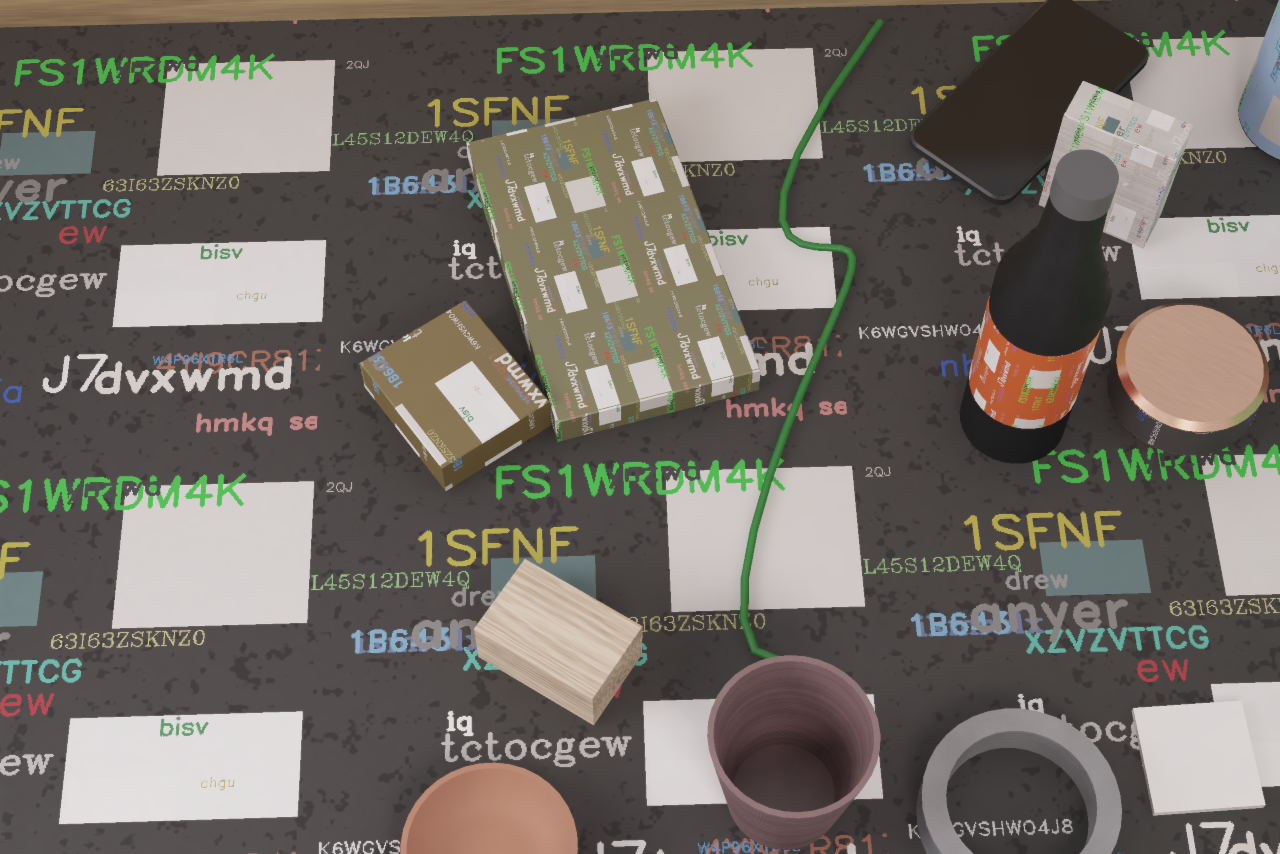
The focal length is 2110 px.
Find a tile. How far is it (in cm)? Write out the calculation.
Pixel: (1197, 758)
Edges: (1142, 761), (1253, 753)
Size in the image = √((1253 − 1142)² + (761 − 753)²) = 111 px
Actual size ≈ 5.8 cm
Depth = focal length × actual size ÷ size in the image = 2110 × 5.8 ÷ 111 = 110.3 cm
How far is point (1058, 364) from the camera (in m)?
1.097
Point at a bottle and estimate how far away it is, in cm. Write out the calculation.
Pixel: (1043, 318)
Edges: (992, 287), (1101, 324)
Size in the image = √((1101 − 992)² + (324 − 287)²) = 115 px
Actual size ≈ 5.8 cm
Depth = focal length × actual size ÷ size in the image = 2110 × 5.8 ÷ 115 = 106.4 cm
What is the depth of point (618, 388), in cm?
118.7
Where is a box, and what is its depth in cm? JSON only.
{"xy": [1132, 149], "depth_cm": 119.6}
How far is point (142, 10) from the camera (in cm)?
140.7
